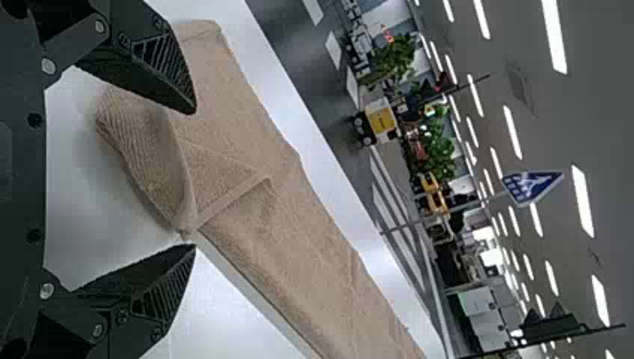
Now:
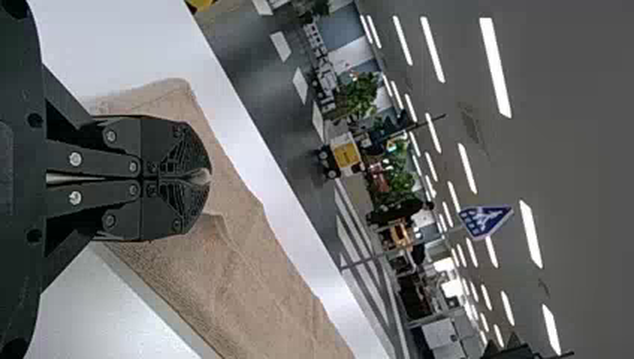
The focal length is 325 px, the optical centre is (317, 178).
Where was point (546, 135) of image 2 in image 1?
[609, 91]
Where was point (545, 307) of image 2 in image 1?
[594, 278]
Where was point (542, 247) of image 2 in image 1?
[594, 215]
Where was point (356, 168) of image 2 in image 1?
[392, 134]
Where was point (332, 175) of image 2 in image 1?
[368, 142]
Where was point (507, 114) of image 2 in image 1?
[563, 70]
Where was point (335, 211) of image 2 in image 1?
[371, 179]
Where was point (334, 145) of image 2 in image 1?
[369, 111]
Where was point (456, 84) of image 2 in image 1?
[504, 40]
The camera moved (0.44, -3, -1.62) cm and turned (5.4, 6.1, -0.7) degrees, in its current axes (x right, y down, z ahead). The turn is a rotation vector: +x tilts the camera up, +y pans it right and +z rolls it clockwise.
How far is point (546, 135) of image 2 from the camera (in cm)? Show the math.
Match in image 1: (609, 91)
Lens distortion: small
Corrected for the turn = (609, 91) rotated by (-5.4, -6.1, 0.7) degrees = (548, 132)
Shift in y = 132 - 135 = -3 px, too small to triangulate
Estimated depth ≈ 339.7 cm
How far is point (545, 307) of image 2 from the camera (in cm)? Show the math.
Match in image 1: (594, 278)
Lens distortion: small
Corrected for the turn = (594, 278) rotated by (-5.4, -6.1, 0.7) degrees = (545, 306)
Shift in y = 306 - 307 = -1 px, too small to triangulate
Estimated depth ≈ 524.3 cm
